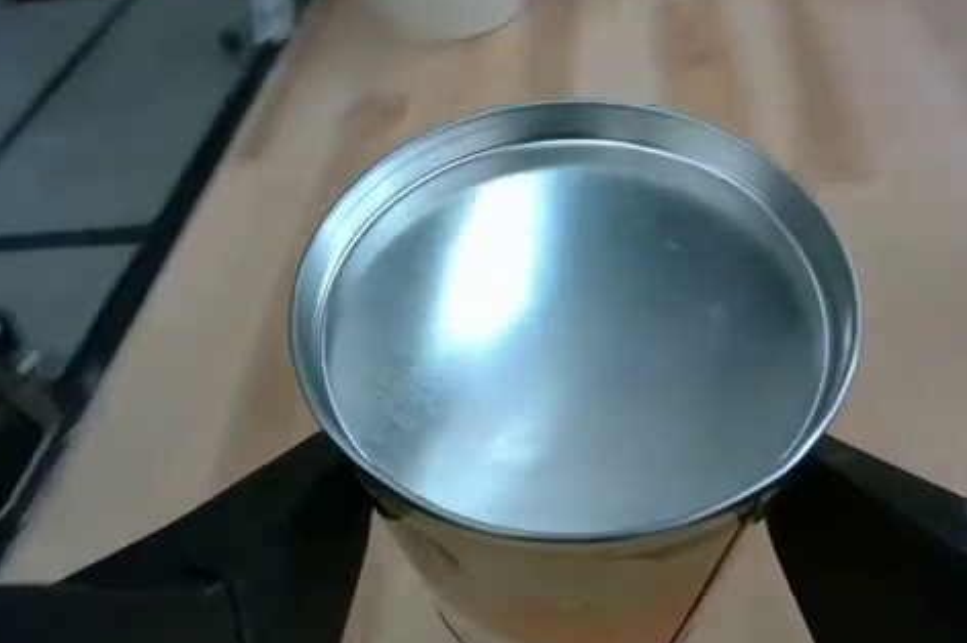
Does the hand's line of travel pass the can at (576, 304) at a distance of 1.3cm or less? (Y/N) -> N
